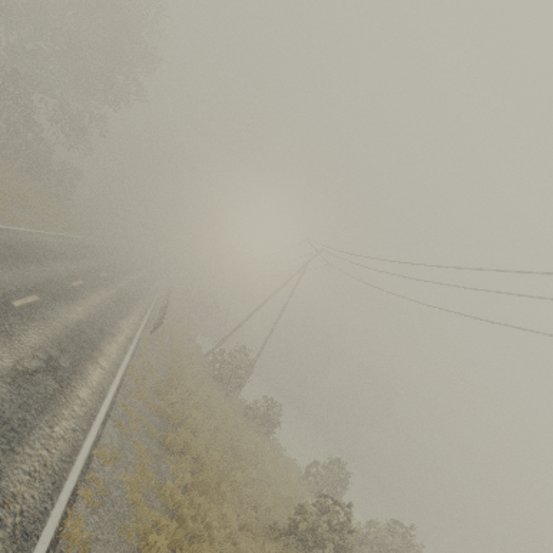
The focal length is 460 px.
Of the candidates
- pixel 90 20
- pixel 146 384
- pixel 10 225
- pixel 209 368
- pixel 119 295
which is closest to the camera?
pixel 146 384

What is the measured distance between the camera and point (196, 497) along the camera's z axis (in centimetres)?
1124

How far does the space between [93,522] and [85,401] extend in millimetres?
3953

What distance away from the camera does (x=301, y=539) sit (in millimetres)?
14352

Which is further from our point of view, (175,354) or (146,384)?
(175,354)

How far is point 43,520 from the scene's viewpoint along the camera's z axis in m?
7.06

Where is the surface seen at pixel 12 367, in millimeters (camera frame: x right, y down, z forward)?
(-5662, 1988, 10088)

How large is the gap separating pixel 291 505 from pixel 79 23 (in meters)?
34.8

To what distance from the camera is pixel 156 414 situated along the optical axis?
15.6 m

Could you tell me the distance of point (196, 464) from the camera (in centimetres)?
1445

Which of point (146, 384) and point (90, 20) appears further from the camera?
point (90, 20)

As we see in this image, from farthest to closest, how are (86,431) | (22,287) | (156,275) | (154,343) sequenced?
(156,275) → (154,343) → (22,287) → (86,431)

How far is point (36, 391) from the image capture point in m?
10.1

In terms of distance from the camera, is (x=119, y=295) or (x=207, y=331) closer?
(x=119, y=295)

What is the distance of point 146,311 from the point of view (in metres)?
30.8

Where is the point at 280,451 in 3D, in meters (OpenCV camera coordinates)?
(0.24, 10.42, 26.68)

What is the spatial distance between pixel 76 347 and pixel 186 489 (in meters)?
5.49

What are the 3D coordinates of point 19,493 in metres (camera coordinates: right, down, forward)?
(-3.92, 3.34, 7.10)

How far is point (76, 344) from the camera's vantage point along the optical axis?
47.7 ft

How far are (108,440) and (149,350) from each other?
11505 millimetres

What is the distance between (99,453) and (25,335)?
3.87 meters

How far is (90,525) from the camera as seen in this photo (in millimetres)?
8113
